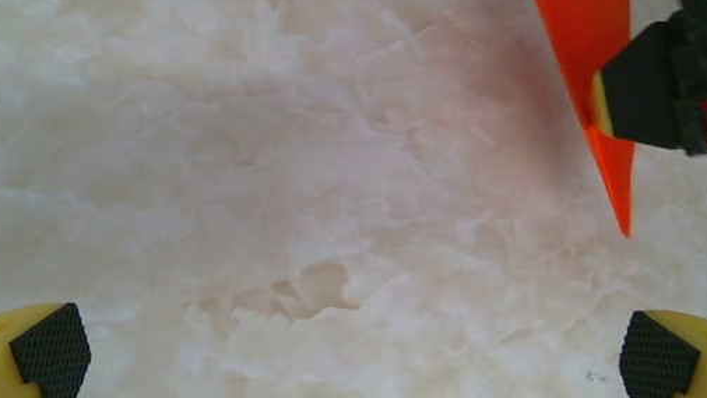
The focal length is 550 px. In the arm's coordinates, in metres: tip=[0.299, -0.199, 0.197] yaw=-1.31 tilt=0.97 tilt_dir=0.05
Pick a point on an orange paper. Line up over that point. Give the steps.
Orange paper: pixel (590, 24)
Spot straight below the gripper: (235, 389)
Gap right in the image: about 0.178 m
Gap up in the image: about 0.196 m
Image right, in the arm's axes = (cos(yaw), sin(yaw)) = (cos(-1.31), sin(-1.31)) = (0.258, -0.966)
Image up, in the arm's axes = (-sin(yaw), cos(yaw)) = (0.966, 0.258)
Move = gap right * image right + gap up * image up = 0.178 * (0.258, -0.966) + 0.196 * (0.966, 0.258) = (0.235, -0.121) m
Target = tip + move = (0.299, -0.199) + (0.235, -0.121) = (0.534, -0.320) m
Distance to move = sqrt(0.235^2 + (-0.121)^2) = 0.264 m
Lined up to begin with (within 0.02 m)? 0.264 >= 0.02, so no
